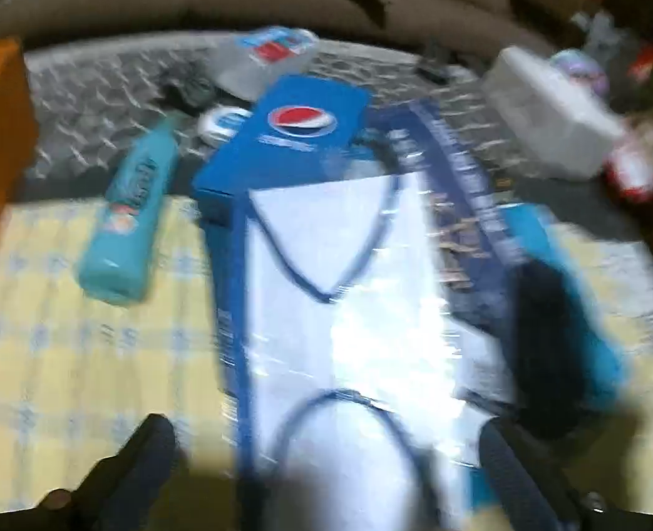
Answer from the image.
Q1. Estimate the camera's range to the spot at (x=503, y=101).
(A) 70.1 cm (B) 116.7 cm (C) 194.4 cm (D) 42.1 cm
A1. D

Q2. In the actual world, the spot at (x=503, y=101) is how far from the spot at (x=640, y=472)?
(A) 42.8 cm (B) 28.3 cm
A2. A

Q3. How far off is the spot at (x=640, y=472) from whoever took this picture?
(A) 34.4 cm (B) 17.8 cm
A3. B

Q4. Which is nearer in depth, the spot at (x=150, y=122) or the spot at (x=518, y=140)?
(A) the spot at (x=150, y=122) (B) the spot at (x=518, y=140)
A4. A

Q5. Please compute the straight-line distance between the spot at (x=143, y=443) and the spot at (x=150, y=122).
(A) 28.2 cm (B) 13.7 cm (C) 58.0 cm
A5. A

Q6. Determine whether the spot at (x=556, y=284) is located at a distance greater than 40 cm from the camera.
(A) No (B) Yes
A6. A

